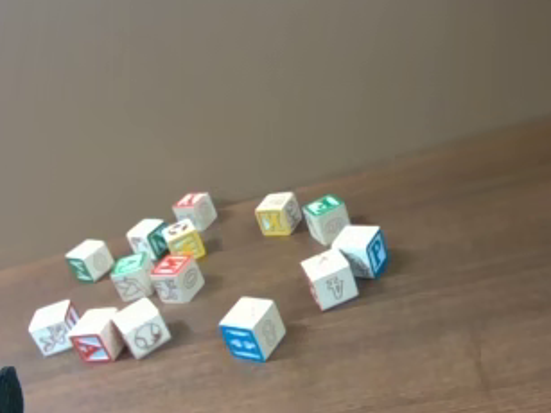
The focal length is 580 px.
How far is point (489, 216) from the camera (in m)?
0.473
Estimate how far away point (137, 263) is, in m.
0.519
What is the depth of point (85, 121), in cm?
60.5
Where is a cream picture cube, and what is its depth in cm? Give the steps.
Position in the image: (139, 320)
Edge pixels: (129, 305), (154, 349)
Size in the image = √((154 - 129)² + (349 - 305)²) = 51 px
True size ≈ 3.8 cm
Distance = focal length × true size / size in the image = 580 × 3.8 / 51 = 43.2 cm
